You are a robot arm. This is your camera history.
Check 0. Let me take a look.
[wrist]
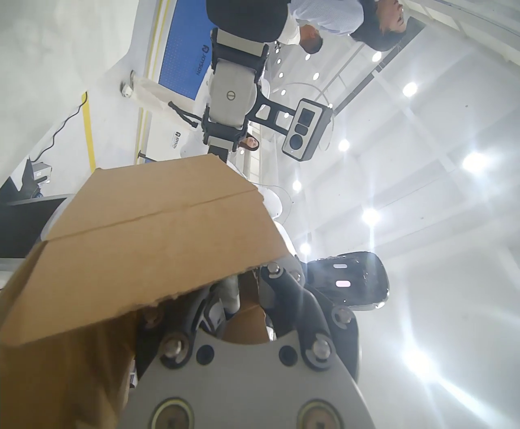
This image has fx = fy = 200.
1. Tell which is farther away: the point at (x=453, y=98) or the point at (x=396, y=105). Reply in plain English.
The point at (x=396, y=105), it's more distant.
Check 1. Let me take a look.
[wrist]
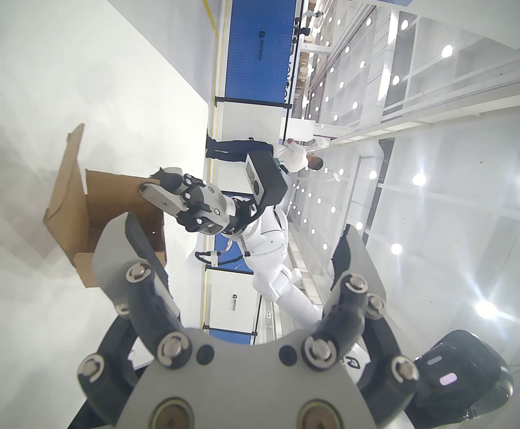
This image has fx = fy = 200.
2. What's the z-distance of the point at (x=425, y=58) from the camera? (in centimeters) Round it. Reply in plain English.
Roughly 289 centimeters from the viewpoint.
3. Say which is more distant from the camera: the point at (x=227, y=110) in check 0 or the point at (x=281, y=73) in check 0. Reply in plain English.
The point at (x=281, y=73) in check 0 lies farther out.
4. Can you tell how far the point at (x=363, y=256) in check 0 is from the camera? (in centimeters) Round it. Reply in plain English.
Depth: 55 centimeters.
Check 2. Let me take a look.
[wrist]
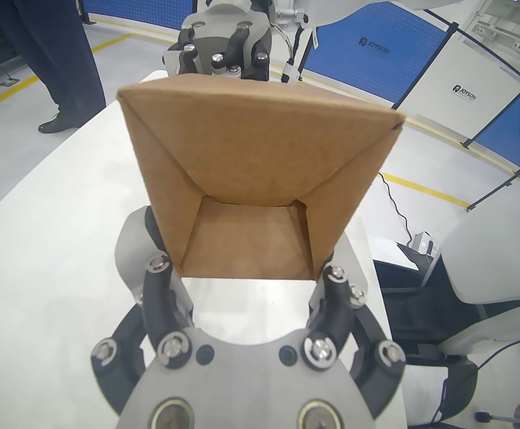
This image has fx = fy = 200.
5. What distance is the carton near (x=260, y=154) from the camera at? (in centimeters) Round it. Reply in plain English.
It's roughly 7 centimeters from the lens.
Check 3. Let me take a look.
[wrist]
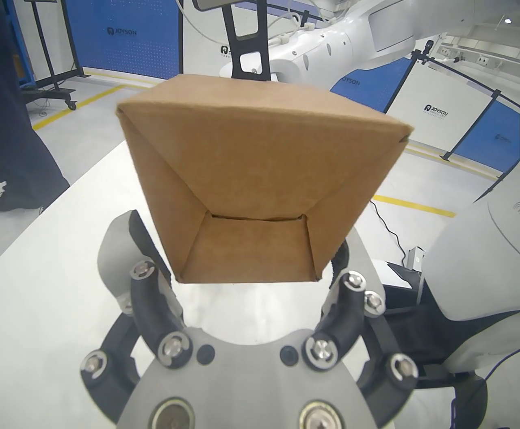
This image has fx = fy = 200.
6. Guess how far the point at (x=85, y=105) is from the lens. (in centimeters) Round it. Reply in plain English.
Estimated at 200 centimeters.
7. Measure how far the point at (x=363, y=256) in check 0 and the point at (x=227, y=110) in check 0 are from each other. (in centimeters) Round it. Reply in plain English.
My estimate is 55 centimeters.
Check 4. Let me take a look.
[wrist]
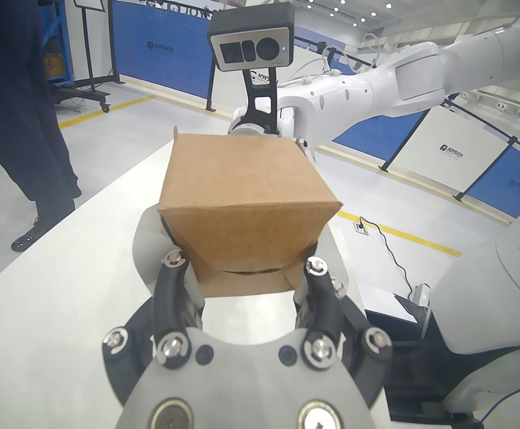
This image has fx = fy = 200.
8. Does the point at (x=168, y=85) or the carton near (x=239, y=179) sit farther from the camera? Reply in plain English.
The farther one is the point at (x=168, y=85).
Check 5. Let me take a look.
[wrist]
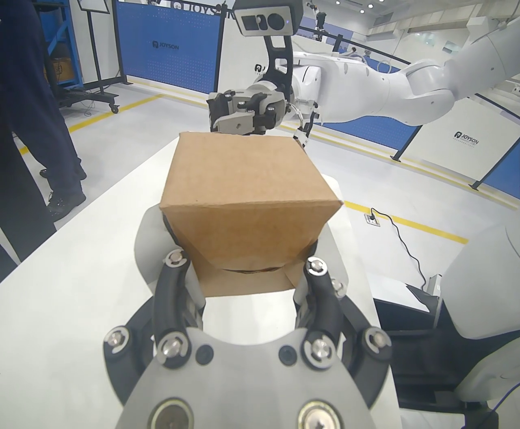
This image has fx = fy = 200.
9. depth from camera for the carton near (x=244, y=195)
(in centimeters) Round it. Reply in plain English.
Roughly 8 centimeters from the viewpoint.
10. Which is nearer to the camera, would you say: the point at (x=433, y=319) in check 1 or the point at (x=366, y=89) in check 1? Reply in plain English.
The point at (x=433, y=319) in check 1 is closer to the camera.
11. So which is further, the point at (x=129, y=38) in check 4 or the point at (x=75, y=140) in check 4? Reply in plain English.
The more distant is the point at (x=129, y=38) in check 4.
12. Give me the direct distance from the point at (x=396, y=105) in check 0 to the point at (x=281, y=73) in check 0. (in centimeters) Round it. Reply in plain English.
Close to 349 centimeters.
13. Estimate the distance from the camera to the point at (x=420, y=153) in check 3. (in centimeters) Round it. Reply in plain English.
Approximately 288 centimeters.
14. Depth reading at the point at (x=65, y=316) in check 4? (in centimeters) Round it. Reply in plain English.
23 centimeters.
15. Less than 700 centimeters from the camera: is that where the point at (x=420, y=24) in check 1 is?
yes
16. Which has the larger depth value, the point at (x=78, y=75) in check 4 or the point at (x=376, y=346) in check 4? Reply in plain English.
The point at (x=78, y=75) in check 4, it's more distant.
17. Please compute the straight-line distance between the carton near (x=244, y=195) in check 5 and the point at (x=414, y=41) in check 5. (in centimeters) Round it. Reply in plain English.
They're about 519 centimeters apart.
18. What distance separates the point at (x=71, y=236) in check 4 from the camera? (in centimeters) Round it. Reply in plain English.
31 centimeters, roughly.
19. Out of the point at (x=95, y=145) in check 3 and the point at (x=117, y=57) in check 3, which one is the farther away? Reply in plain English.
I'd go with the point at (x=117, y=57) in check 3.
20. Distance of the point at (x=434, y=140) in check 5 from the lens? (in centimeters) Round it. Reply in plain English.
It's roughly 266 centimeters from the lens.
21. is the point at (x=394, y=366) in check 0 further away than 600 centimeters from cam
no
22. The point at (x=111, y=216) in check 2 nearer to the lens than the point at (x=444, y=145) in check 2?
yes
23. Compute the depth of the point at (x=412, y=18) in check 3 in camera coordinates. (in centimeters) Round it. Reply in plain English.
I'd estimate 25 centimeters.
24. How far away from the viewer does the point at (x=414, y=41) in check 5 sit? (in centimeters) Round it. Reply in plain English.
Somewhere near 305 centimeters.
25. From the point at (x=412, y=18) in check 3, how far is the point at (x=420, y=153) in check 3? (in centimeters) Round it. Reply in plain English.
approx 364 centimeters
